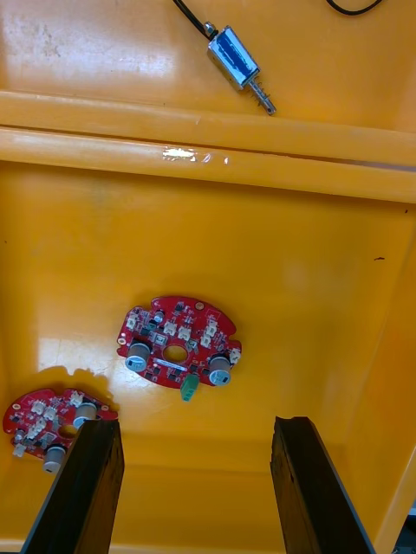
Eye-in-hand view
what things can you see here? two red circuit boards, a small blue and silver metal part with a black cable, part of another black cable, yellow bins and two dark gripper fingers.
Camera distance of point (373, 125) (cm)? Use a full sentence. From the viewpoint of this photo, point (373, 125) is 21.5 cm away.
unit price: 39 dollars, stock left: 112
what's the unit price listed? the unit price is 39 dollars.
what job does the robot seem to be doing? picking parts out of a bin
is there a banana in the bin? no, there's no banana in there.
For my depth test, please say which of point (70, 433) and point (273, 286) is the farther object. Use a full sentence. Ranking point (70, 433) and point (273, 286) by depth, the farther comes out as point (70, 433).
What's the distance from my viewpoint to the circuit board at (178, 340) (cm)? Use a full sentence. The scene depth at the circuit board at (178, 340) is 25.4 cm.
